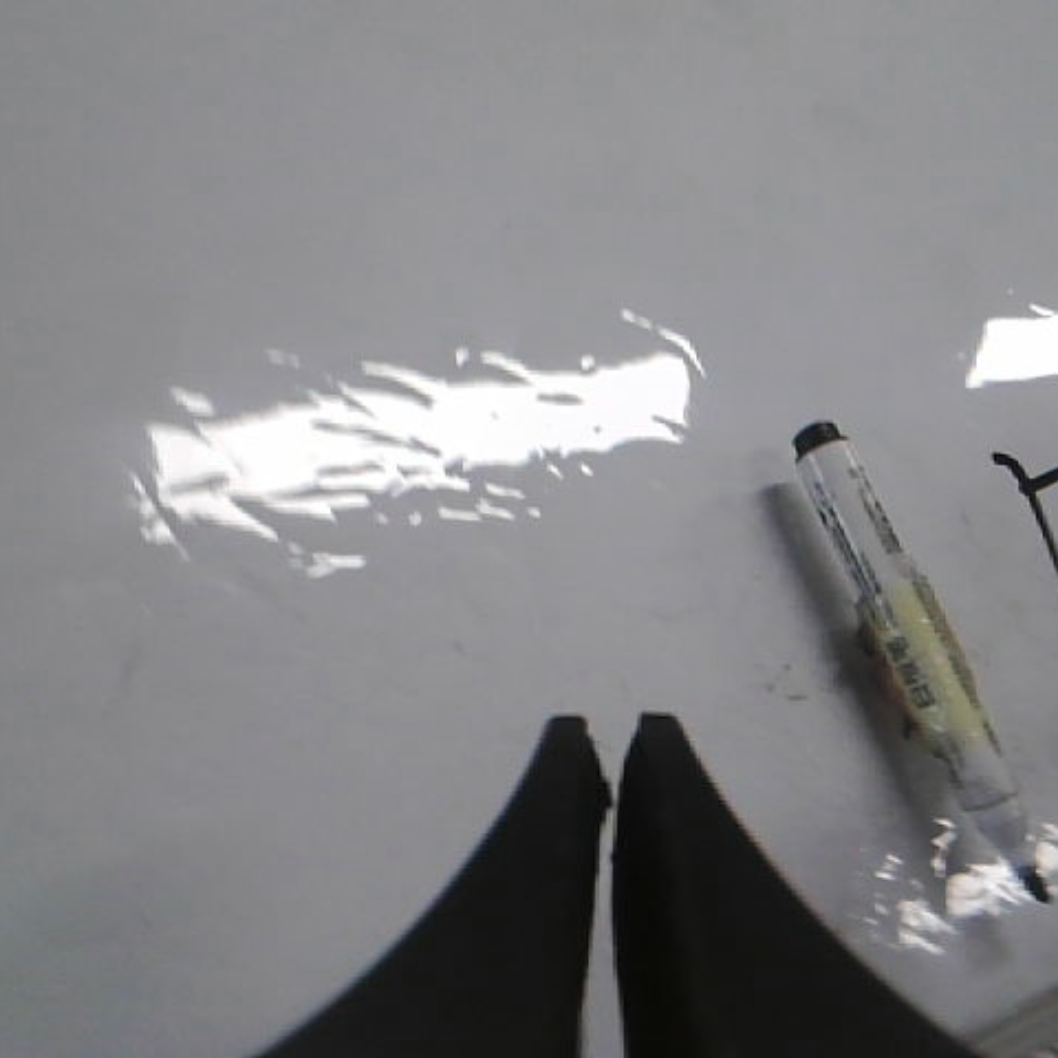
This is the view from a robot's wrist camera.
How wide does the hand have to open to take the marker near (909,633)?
2.1 cm

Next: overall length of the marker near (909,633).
13.7 cm

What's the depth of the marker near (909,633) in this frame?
28.2 cm

